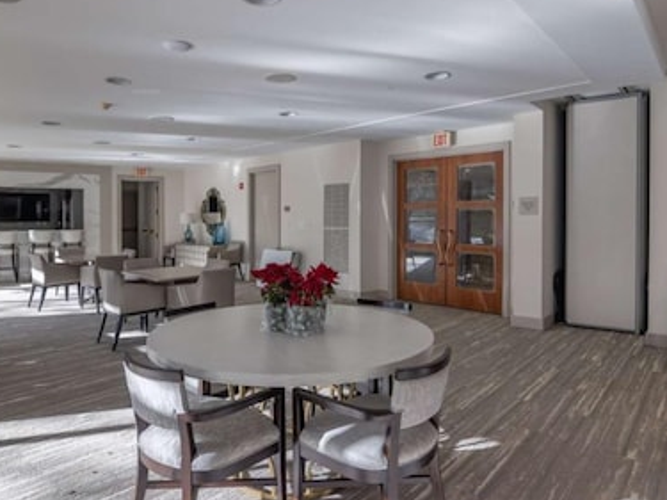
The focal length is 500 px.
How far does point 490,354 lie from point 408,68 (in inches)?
107

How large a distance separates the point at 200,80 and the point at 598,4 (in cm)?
302

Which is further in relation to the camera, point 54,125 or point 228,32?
point 54,125

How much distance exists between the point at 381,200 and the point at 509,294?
2425 millimetres

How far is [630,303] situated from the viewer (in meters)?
5.39

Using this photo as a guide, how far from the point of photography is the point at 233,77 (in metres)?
4.13

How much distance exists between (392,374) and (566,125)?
191 inches

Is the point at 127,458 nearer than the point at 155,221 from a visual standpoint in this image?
Yes

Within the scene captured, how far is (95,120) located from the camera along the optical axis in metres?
5.84

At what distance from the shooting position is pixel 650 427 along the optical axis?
10.8ft

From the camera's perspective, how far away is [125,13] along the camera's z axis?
276cm

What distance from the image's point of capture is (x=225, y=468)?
1986 mm

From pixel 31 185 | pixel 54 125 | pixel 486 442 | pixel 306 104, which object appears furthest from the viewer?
pixel 31 185

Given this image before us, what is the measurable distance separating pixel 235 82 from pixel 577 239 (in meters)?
3.99

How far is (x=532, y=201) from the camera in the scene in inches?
227

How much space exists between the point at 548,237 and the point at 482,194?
44.6 inches

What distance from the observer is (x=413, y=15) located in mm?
2878

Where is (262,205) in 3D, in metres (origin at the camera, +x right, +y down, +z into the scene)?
(-1.44, -0.93, 10.02)

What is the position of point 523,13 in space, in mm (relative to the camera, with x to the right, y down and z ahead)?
(1112, -1393, 2880)

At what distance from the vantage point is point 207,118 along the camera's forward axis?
5895 mm

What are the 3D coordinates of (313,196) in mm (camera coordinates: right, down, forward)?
(-347, -945, 8585)

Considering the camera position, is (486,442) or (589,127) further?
(589,127)

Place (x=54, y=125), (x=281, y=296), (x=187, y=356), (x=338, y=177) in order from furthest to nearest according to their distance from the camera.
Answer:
(x=338, y=177)
(x=54, y=125)
(x=281, y=296)
(x=187, y=356)
